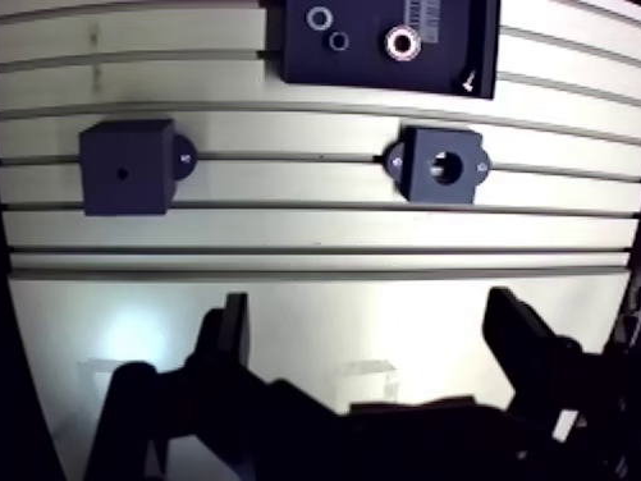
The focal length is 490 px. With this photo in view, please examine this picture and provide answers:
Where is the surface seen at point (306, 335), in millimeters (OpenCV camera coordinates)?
(-15, 107, 547)

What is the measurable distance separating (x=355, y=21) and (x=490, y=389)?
49.8 cm

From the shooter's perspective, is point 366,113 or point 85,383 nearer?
point 366,113

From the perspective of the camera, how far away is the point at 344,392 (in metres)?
0.586

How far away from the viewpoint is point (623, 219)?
1.883 feet

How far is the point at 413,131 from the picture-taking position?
18.40 inches

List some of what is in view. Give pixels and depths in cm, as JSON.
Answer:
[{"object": "bearing", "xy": [404, 41], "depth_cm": 44.1}, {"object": "taller cube-shaped block", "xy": [127, 166], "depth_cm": 38.8}, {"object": "housing", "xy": [436, 189], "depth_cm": 48.9}, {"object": "shallow rectangular tray", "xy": [454, 65], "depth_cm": 46.1}]

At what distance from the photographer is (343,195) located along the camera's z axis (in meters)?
0.503

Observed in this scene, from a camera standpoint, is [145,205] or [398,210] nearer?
[145,205]

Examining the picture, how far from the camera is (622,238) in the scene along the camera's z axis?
23.00 inches

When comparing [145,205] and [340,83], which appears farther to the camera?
[340,83]

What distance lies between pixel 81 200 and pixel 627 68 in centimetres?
65.0

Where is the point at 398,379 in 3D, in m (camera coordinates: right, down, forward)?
(0.099, 0.172, 0.592)

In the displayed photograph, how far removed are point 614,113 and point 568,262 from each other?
0.202 m

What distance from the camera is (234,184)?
0.481 meters

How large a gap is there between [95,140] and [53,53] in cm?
12.3

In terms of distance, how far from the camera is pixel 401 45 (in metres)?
0.443

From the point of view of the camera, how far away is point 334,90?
0.461 meters
